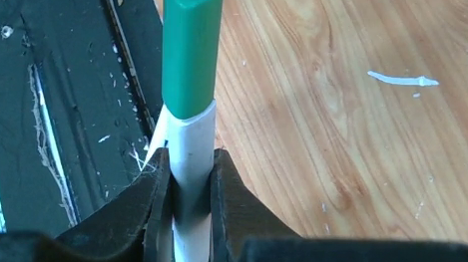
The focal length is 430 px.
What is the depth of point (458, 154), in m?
0.204
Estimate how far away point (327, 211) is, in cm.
22.0
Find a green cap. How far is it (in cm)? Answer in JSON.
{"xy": [193, 58], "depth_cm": 8.9}
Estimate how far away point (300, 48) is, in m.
0.242
